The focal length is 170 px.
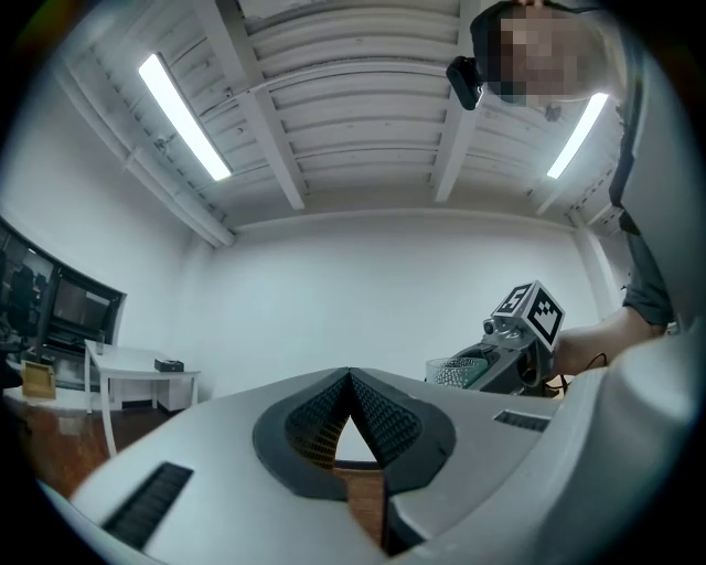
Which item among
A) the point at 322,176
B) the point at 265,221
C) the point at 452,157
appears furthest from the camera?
the point at 265,221

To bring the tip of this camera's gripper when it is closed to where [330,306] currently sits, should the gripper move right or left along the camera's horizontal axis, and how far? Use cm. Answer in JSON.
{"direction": "left", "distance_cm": 18.6}

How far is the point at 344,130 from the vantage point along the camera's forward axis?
1051mm

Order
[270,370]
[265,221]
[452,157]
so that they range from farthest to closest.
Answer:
[265,221], [270,370], [452,157]

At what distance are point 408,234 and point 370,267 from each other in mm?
514

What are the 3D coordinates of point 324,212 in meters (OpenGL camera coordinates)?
(-0.272, 0.674, -1.602)

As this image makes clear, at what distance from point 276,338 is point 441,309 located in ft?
4.58

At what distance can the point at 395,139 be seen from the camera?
1104 millimetres

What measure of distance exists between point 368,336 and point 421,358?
43.5 cm

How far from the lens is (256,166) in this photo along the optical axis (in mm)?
1268

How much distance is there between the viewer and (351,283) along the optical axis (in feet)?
4.65

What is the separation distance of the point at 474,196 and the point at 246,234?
106.23 inches

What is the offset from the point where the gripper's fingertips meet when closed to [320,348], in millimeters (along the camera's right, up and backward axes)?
(-254, -492, -1124)

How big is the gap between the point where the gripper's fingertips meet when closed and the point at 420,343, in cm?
124.6

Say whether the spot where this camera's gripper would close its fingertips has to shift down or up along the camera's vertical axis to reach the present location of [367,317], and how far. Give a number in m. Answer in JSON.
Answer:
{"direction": "down", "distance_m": 0.252}

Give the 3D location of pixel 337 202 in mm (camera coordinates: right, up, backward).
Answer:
(-155, 803, -1648)

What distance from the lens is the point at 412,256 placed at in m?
1.44

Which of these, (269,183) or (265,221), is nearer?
(269,183)

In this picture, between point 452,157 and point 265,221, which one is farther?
point 265,221

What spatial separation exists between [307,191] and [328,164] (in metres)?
0.37

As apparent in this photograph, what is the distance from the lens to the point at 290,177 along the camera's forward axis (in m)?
1.19

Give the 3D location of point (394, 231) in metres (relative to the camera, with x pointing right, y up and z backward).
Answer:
(0.415, 0.466, -1.558)

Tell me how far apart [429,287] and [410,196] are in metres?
0.97

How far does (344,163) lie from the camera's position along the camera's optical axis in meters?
1.32

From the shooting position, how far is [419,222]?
5.118ft

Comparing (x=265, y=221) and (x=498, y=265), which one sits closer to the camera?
(x=498, y=265)

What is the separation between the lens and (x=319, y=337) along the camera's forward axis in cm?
127.0
